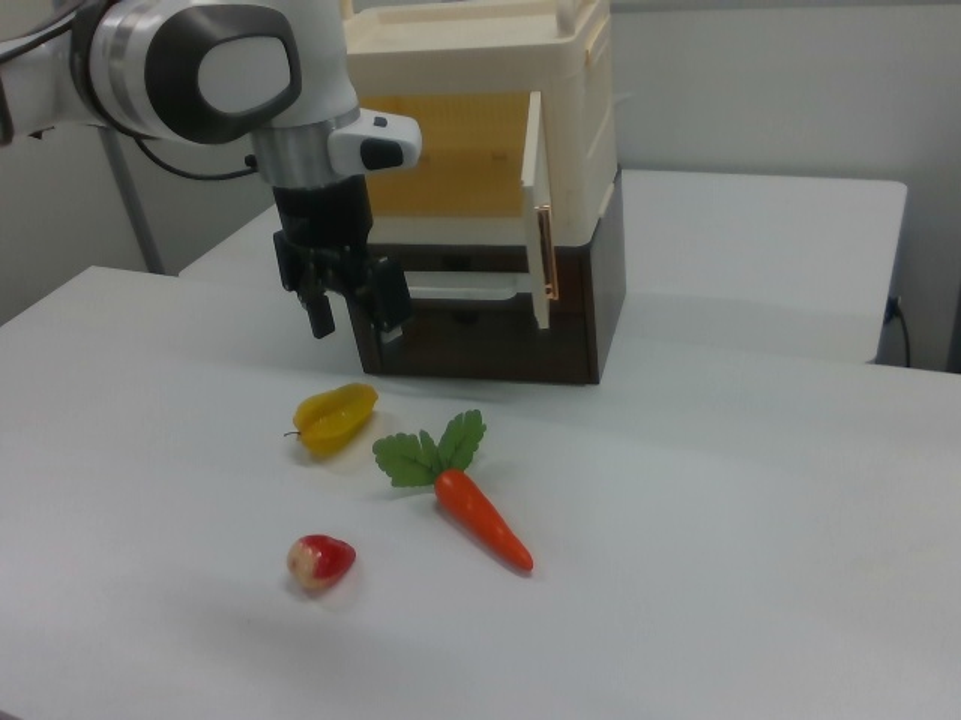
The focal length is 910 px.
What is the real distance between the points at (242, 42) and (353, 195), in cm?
16.1
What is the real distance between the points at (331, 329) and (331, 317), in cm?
1.2
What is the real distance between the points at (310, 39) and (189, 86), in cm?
10.6
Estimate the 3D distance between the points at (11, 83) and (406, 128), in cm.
27.8
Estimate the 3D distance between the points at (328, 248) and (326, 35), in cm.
16.4
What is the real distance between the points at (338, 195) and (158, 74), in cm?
17.3
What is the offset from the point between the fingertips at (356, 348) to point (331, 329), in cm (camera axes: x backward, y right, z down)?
-2.9, -2.8, -1.9
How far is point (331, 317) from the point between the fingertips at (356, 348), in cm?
4.7
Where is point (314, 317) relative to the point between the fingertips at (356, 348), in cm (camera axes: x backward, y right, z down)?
-1.0, -4.0, -2.9
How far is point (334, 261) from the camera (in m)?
0.77
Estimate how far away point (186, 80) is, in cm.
58.9
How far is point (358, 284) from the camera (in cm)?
76.5
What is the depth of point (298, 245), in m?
0.74
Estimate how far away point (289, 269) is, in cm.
82.3
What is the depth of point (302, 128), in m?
0.68
